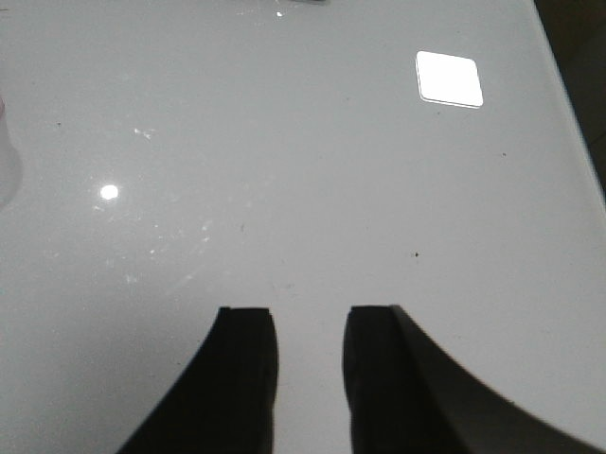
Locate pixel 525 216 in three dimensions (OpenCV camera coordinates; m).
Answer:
(0.213, 0.000, 0.443)

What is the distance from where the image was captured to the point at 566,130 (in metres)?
0.51

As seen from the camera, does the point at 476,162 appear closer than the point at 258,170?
No

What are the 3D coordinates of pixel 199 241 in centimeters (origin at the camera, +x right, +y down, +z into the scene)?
(-8.1, 2.0, 37.3)

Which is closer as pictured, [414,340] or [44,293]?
[414,340]

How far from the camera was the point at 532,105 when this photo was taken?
0.52 metres

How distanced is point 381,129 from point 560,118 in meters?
0.21

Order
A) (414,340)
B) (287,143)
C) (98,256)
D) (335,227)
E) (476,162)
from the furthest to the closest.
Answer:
(476,162), (287,143), (335,227), (98,256), (414,340)

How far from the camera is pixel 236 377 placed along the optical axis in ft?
0.27

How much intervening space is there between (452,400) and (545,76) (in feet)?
1.90

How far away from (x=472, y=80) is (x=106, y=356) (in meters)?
0.46

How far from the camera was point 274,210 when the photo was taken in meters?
0.40

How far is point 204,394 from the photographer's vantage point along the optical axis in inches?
3.11

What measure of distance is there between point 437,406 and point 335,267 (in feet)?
1.02

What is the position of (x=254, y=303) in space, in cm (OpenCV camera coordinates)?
(-3.5, 6.7, 35.7)

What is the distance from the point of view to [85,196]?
37.6 cm

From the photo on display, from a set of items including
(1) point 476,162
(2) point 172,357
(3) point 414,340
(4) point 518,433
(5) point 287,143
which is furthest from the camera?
(1) point 476,162

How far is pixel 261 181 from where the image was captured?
412mm

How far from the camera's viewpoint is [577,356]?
1.252ft

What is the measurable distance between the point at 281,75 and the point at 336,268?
0.22 meters

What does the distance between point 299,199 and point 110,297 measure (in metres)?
0.17

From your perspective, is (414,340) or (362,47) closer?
(414,340)

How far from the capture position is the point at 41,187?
1.225ft
